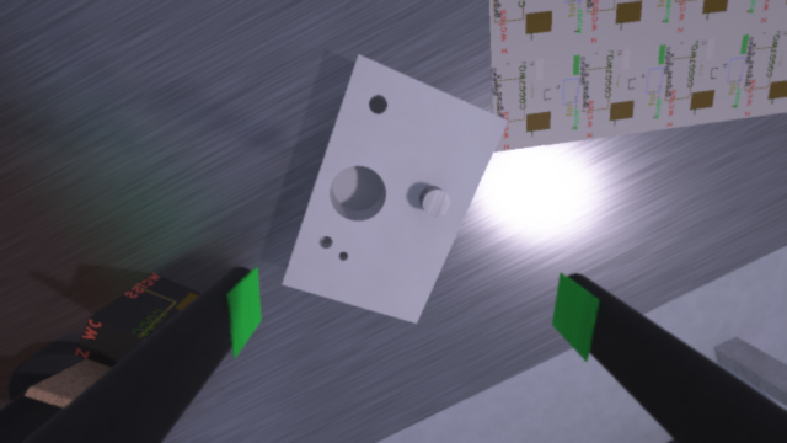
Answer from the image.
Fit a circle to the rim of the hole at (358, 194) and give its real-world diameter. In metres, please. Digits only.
0.044
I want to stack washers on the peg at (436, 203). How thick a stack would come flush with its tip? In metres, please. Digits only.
0.016
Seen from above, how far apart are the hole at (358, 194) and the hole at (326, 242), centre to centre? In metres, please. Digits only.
0.047
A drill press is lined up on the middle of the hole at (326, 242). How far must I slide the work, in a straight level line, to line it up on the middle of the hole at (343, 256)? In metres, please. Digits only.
0.018
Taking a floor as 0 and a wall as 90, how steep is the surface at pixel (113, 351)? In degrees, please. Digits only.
0
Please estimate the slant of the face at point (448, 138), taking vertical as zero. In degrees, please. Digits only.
90
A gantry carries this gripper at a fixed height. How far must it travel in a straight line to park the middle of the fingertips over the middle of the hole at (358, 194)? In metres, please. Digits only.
0.017
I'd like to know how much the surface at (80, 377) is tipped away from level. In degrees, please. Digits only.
65
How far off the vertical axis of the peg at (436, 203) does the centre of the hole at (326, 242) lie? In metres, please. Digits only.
0.092
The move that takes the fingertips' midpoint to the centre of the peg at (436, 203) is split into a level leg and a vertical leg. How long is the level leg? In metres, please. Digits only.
0.042
